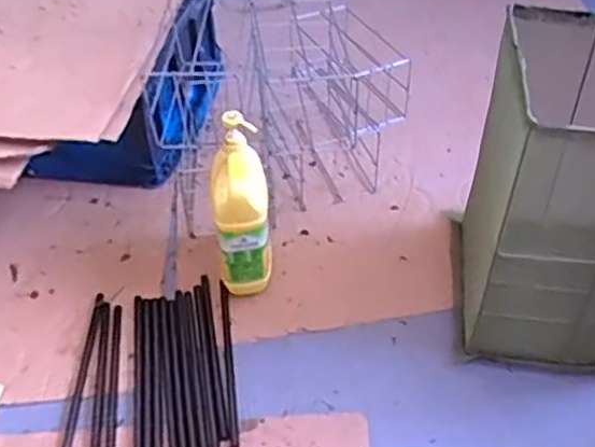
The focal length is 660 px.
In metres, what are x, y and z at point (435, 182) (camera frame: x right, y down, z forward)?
(0.248, -0.073, 1.170)

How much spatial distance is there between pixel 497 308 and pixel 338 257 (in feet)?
0.878

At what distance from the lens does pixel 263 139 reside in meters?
1.204

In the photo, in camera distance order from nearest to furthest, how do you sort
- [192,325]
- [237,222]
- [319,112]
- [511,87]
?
[511,87] < [237,222] < [192,325] < [319,112]

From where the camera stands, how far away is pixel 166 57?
3.782 feet

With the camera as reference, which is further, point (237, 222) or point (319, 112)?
point (319, 112)

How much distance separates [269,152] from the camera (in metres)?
1.205

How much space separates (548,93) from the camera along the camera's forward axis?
99.1 cm

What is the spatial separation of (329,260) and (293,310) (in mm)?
123

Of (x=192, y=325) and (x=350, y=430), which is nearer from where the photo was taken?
(x=350, y=430)

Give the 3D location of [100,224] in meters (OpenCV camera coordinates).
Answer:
(-0.314, -0.002, 1.150)

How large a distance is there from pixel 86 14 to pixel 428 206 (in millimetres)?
696

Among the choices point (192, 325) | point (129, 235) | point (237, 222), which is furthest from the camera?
point (129, 235)

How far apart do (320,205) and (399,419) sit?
412 millimetres

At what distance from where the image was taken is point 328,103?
1261mm

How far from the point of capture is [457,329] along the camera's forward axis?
947 mm

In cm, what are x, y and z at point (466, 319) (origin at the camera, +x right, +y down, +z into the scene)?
(23.9, 13.5, 92.9)

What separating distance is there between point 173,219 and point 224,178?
0.269m

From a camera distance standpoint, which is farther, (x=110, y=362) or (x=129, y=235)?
(x=129, y=235)

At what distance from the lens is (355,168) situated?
1199 mm

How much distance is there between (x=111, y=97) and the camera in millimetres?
1011

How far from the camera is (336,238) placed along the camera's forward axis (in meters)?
1.103

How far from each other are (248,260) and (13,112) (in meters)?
0.381
